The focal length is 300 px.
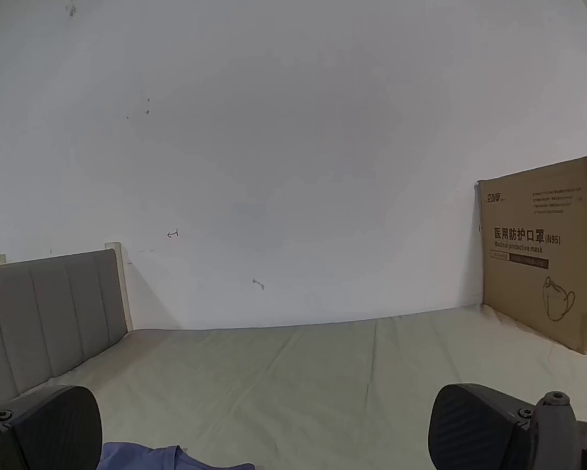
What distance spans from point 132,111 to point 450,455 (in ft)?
4.77

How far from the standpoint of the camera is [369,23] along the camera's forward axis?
3.588 ft

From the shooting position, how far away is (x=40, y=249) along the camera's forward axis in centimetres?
118.6

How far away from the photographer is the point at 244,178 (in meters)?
1.14

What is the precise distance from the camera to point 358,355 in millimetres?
794

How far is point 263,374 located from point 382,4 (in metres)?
1.53

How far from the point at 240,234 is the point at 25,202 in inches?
48.32

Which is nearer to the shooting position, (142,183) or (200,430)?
(200,430)

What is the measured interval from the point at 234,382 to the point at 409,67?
131.0 centimetres

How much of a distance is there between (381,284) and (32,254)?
171.2 cm

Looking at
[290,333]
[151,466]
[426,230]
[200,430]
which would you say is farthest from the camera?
[426,230]

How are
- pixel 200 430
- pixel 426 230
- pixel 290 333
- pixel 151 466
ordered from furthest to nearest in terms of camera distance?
pixel 426 230
pixel 290 333
pixel 200 430
pixel 151 466

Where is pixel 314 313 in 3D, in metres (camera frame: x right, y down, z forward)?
(0.082, 0.304, 1.146)

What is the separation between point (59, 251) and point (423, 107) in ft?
5.85

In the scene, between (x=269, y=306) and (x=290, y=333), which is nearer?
(x=290, y=333)

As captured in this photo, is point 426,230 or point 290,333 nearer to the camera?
point 290,333

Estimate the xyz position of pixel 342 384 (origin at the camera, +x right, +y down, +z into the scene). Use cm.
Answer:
(11.9, 34.5, 64.2)

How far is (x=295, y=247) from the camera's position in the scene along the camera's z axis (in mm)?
1141

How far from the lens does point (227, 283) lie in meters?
1.16

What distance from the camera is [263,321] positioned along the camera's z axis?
1.15m

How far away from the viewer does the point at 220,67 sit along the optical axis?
1126 mm

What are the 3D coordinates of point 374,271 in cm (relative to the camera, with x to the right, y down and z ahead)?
(31.1, 13.9, 113.3)

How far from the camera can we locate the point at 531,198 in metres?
0.77
